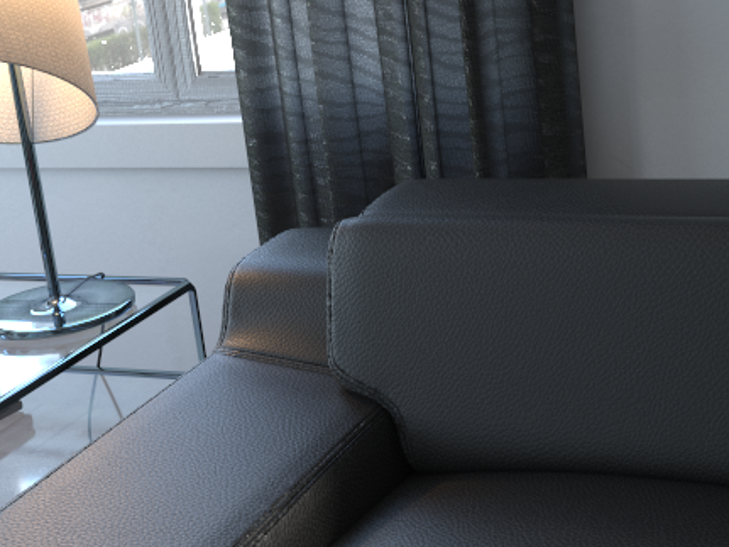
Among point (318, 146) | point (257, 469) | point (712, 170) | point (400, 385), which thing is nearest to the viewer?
point (257, 469)

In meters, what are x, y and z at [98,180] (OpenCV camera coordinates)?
(-0.51, -0.18, 2.90)

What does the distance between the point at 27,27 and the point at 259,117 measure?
573 millimetres

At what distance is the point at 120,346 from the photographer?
301 cm

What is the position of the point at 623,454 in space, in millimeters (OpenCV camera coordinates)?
(304, 212, 1760)

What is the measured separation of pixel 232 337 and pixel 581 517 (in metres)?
0.62

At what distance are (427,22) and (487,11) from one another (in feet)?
0.32

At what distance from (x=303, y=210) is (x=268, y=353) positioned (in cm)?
61

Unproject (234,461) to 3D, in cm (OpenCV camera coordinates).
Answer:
(-15, 22, 177)

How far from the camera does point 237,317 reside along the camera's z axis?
208 centimetres

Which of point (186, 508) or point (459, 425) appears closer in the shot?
point (186, 508)

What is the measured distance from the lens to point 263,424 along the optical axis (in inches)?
73.1

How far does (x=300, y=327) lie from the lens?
203 centimetres

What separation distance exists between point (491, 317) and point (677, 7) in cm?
76

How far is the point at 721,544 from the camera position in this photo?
1.57 metres

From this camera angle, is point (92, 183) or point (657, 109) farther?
point (92, 183)

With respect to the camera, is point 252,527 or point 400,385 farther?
point 400,385

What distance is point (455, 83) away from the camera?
94.0 inches

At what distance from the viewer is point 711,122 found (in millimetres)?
2356

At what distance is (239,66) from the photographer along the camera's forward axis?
255cm

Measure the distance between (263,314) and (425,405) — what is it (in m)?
0.31

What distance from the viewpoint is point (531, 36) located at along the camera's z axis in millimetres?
2357

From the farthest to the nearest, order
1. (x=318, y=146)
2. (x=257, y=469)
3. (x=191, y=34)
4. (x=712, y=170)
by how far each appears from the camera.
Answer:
(x=191, y=34), (x=318, y=146), (x=712, y=170), (x=257, y=469)
